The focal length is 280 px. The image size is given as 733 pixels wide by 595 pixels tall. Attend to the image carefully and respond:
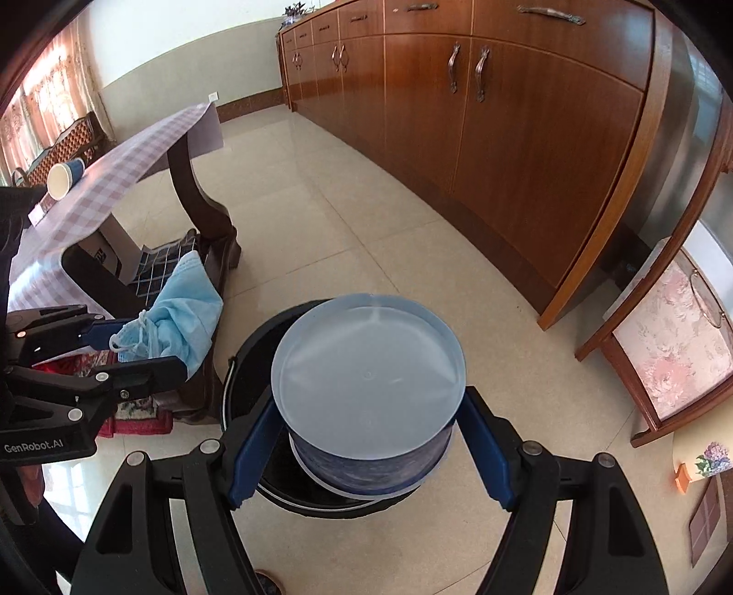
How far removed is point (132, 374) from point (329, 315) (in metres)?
0.100

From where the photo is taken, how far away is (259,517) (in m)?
0.381

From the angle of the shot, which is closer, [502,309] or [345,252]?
[502,309]

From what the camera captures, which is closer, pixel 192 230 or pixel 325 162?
pixel 192 230

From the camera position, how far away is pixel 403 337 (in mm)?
103

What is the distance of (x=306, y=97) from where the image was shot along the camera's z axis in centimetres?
137.8

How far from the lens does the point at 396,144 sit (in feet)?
2.754

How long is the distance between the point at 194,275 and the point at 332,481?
127 millimetres

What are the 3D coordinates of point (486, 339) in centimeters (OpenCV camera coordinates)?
(25.6, 5.2, 57.7)

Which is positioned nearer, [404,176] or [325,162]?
[404,176]

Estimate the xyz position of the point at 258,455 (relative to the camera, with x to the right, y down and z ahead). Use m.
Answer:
(-0.037, 0.047, 0.081)

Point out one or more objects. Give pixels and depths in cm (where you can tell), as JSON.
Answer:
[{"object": "tub", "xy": [367, 389], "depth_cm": 9.0}, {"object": "paper cup", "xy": [64, 178]}]

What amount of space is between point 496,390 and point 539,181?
0.431 meters

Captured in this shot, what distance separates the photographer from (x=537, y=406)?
0.482 m

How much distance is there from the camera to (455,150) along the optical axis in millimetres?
612

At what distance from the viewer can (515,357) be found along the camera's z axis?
1.801 feet

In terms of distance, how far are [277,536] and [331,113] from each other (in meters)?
1.661

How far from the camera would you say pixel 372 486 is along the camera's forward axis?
0.095 m
